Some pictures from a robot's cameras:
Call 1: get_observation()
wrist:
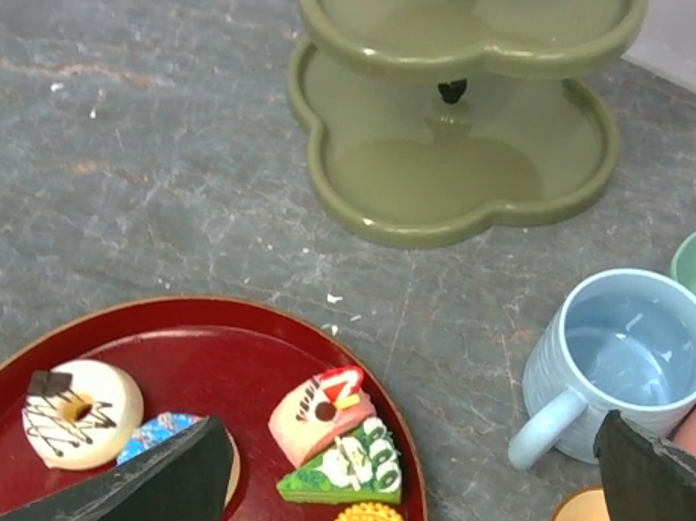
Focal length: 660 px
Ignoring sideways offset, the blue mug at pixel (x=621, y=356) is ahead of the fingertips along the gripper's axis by 196 mm.
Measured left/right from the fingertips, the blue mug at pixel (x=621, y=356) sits 136 mm right.
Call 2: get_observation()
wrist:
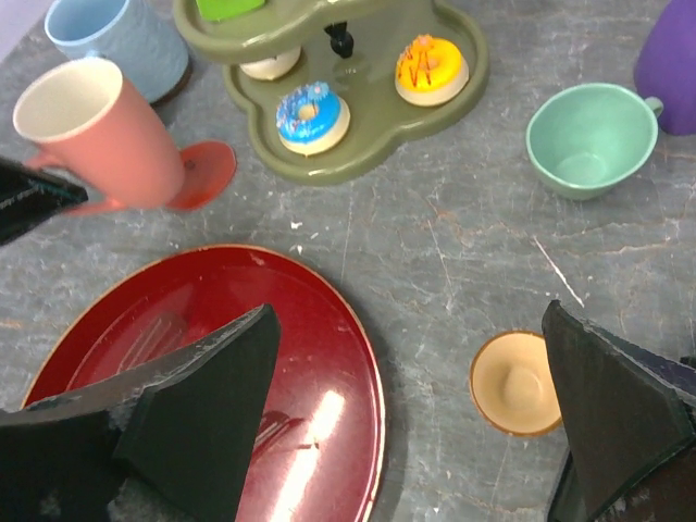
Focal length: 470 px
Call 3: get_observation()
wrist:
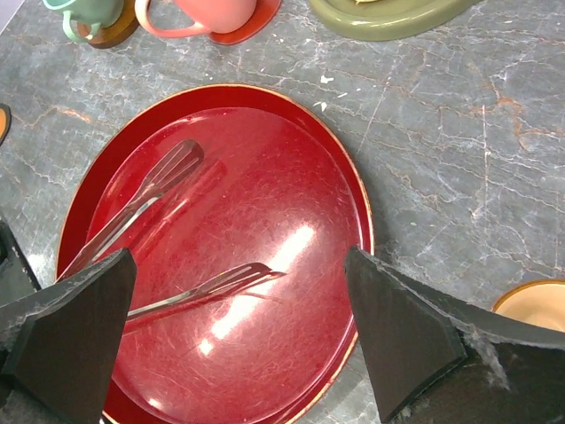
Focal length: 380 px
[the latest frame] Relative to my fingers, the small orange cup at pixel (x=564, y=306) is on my right.
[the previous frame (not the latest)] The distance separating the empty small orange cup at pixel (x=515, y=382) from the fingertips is 167 mm.
